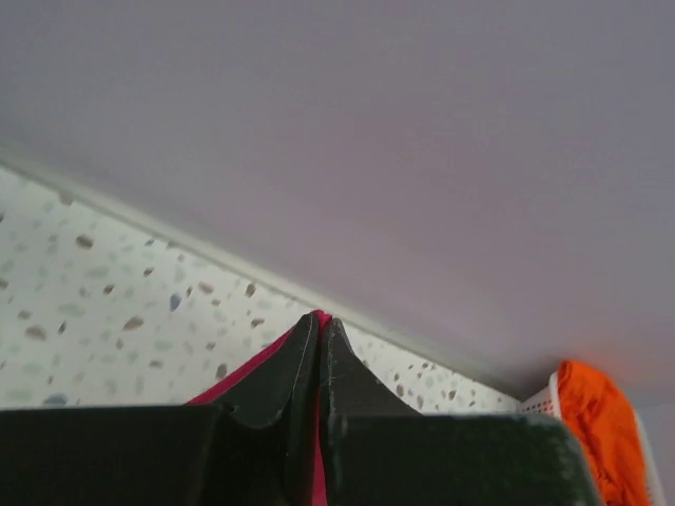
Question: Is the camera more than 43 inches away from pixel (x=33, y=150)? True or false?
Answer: False.

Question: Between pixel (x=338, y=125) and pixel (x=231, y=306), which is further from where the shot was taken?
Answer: It would be pixel (x=231, y=306).

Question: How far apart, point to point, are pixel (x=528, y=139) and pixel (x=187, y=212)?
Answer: I'd say 16.1 inches.

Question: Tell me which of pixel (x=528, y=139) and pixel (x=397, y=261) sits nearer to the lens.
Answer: It looks like pixel (x=528, y=139) is nearer.

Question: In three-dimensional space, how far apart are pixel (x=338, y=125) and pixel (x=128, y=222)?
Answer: Estimated: 12.1 inches.

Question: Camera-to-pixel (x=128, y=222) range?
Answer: Around 20.4 inches.

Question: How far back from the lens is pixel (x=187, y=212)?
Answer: I'd estimate 21.0 inches.

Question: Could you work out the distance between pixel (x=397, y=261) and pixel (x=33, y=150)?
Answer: Around 18.3 inches, point to point.

